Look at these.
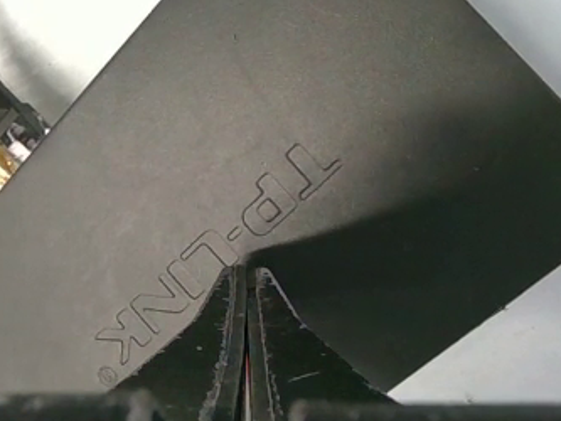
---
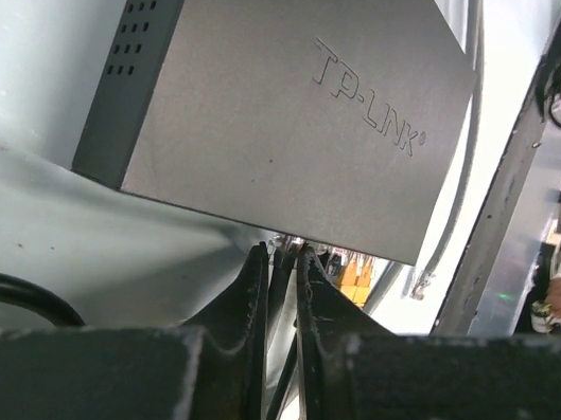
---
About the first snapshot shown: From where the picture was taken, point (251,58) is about 14.3 cm away.
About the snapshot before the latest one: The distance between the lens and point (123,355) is 16.4 cm.
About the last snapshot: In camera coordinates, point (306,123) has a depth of 12.1 cm.
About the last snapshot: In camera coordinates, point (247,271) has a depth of 11.9 cm.
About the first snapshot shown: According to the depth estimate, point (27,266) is 16.5 cm from the camera.
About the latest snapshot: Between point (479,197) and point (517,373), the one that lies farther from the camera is point (479,197).
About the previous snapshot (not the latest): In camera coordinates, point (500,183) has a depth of 13.5 cm.
